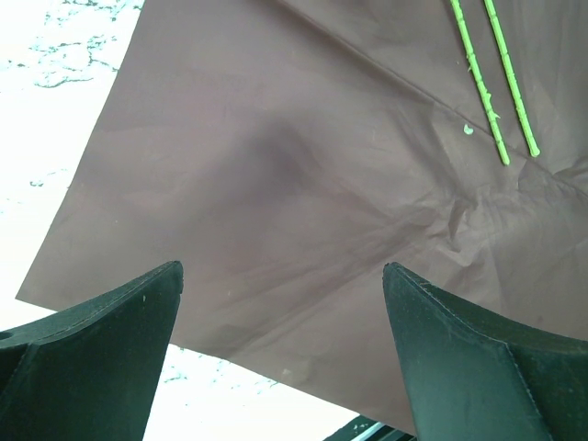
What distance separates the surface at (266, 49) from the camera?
Approx. 263 millimetres.

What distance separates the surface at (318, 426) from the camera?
Approx. 338 millimetres.

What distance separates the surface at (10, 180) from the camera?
Approx. 256 millimetres.

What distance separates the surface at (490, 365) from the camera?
Approx. 69 millimetres.

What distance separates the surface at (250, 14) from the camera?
Approx. 257 millimetres.

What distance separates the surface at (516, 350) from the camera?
Approx. 62 millimetres.

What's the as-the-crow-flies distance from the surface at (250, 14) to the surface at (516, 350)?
Approx. 271 millimetres.

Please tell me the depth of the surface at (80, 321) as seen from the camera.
Approx. 86 millimetres.

